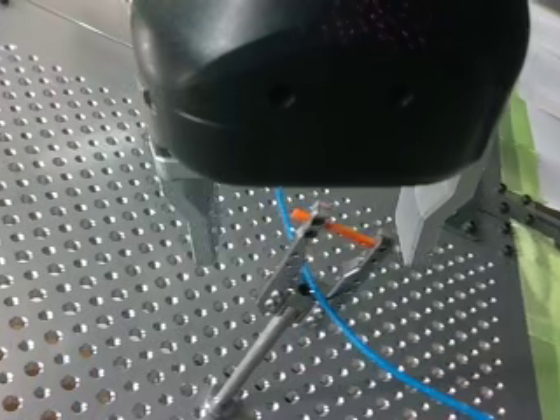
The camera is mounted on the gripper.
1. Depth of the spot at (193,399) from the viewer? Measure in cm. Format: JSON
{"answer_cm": 30}
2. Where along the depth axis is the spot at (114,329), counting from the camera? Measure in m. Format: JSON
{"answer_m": 0.30}
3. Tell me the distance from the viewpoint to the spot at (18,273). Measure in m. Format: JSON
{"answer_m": 0.30}
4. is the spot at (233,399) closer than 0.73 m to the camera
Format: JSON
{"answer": true}
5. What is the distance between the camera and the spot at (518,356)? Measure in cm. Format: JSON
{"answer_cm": 41}
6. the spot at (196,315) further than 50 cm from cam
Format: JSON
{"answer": false}
